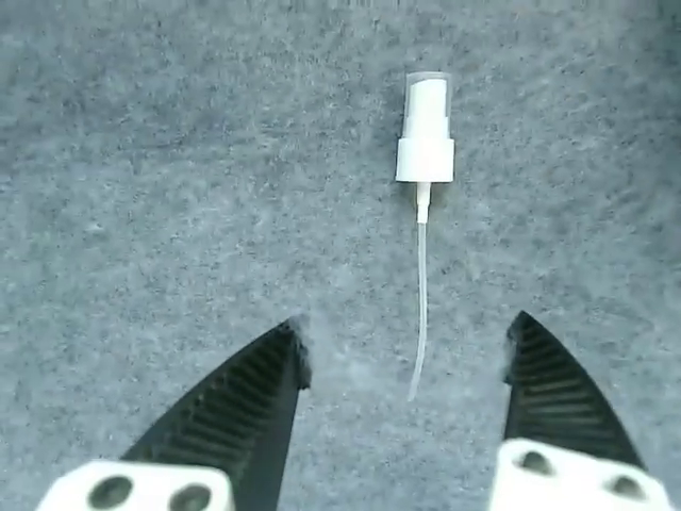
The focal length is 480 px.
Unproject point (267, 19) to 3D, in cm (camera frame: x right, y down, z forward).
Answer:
(-2.8, -9.3, 19.0)

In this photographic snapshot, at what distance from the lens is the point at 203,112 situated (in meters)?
0.20

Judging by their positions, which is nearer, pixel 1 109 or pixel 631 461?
pixel 631 461

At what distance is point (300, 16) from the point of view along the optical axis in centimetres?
18.9

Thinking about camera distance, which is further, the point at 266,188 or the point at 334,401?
the point at 334,401

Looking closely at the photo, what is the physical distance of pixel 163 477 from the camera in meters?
0.07

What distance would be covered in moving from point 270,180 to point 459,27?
0.316 feet

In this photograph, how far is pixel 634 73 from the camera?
0.605 ft

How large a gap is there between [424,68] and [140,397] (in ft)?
0.68

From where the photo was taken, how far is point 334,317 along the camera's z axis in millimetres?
224

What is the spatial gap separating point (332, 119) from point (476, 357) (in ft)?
0.41

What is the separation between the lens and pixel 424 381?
229 mm

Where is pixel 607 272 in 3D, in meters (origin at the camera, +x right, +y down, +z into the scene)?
(0.115, 0.007, 0.207)

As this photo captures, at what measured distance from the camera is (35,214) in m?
0.22

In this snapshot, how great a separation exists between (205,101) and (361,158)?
0.226 feet

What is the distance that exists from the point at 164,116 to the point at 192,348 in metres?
0.11

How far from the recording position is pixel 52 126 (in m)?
0.21

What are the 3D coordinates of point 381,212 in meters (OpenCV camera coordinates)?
(0.018, -0.019, 0.208)

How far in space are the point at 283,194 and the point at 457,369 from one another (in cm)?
11.4

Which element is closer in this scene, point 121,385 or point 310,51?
point 310,51

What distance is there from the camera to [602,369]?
0.22 m

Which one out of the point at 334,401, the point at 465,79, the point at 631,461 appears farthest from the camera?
the point at 334,401

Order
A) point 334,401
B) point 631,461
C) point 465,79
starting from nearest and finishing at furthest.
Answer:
point 631,461
point 465,79
point 334,401
